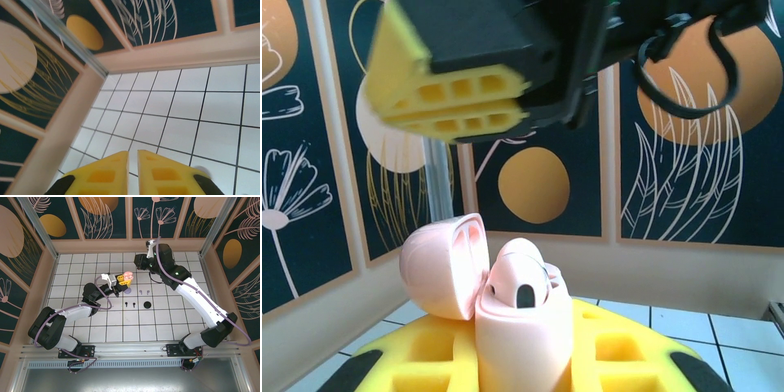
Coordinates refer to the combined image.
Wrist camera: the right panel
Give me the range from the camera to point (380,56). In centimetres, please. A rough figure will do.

12 cm

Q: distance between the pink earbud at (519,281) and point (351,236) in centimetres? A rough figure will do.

64 cm

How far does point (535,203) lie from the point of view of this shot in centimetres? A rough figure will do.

76 cm

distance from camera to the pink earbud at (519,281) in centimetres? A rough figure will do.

6 cm

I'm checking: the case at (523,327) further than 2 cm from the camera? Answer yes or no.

yes

